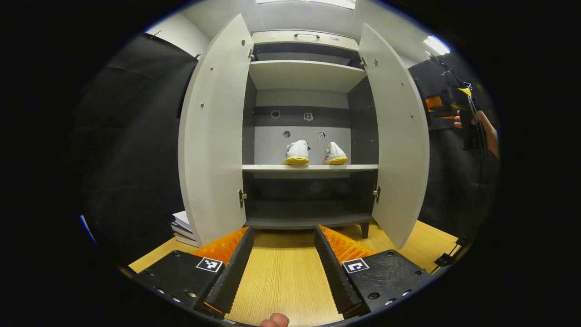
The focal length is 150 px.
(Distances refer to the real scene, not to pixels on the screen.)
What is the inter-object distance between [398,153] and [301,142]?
0.309 m

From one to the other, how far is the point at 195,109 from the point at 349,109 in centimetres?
75.6

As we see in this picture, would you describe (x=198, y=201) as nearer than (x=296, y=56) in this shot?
Yes

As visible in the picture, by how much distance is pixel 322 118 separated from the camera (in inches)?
29.22

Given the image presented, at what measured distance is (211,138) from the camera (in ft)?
0.974

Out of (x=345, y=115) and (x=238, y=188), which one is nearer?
(x=238, y=188)

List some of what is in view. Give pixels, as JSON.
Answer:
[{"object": "shoe cabinet", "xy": [308, 45]}, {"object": "wooden floor", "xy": [283, 281]}]

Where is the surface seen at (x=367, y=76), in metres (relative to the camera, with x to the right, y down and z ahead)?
(0.332, -0.427, 0.440)

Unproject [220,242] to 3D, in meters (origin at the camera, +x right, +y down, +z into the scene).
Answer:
(-0.064, 0.081, 0.105)

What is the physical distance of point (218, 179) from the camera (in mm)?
331

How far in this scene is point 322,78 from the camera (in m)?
0.577

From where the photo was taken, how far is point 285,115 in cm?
74.1

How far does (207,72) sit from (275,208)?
0.649 m

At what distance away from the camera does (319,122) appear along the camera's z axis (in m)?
0.747

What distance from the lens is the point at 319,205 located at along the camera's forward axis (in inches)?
27.42

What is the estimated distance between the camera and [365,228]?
500mm

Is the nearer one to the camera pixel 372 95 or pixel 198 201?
pixel 198 201

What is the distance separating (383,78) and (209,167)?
0.619 metres
